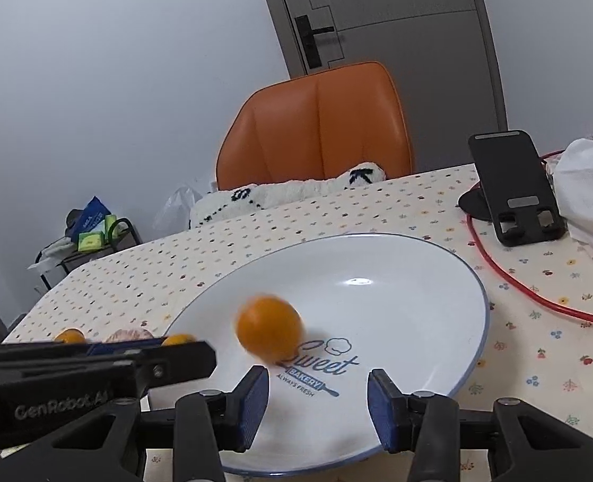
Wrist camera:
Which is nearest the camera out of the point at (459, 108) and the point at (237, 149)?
The point at (237, 149)

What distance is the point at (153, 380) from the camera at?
14.1 cm

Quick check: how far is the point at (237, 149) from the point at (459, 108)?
114.2 cm

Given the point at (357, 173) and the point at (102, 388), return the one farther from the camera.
The point at (357, 173)

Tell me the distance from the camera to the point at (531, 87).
119.2 cm

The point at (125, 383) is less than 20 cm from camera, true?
Yes

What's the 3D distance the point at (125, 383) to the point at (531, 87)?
153.8 cm

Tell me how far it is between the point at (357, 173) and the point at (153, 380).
61.8 cm

